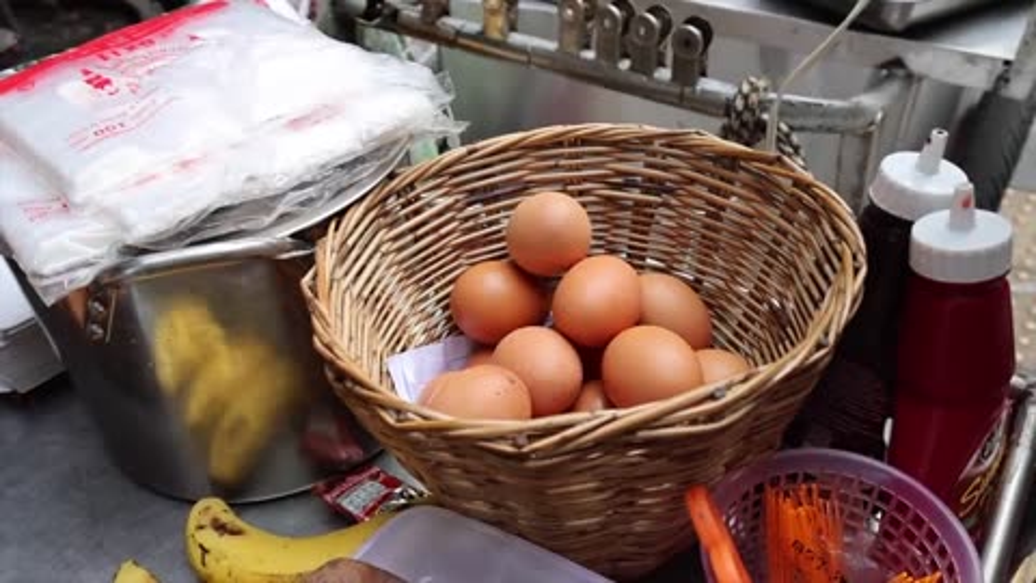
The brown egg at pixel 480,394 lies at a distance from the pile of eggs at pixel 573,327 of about 9.8 centimeters.
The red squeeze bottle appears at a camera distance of 76.4 centimeters.
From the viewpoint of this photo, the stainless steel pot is 88.0 centimeters away.
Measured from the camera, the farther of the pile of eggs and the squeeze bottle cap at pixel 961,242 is the pile of eggs.
